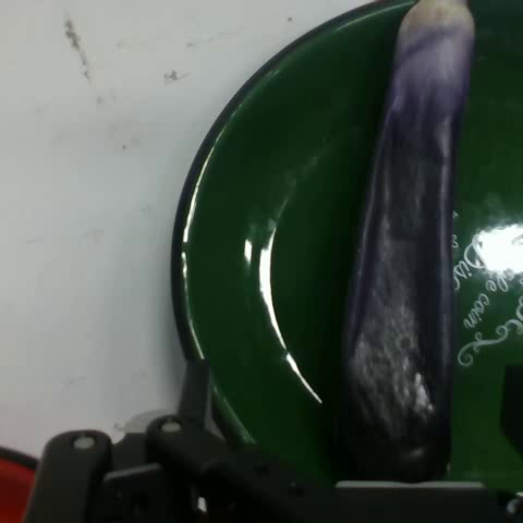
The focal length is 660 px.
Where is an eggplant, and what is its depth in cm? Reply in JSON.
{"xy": [398, 356], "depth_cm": 22.6}
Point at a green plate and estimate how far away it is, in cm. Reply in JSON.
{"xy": [264, 234], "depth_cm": 27.0}
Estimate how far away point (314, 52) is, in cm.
26.0
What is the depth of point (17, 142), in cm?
31.2
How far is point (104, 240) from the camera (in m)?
0.292
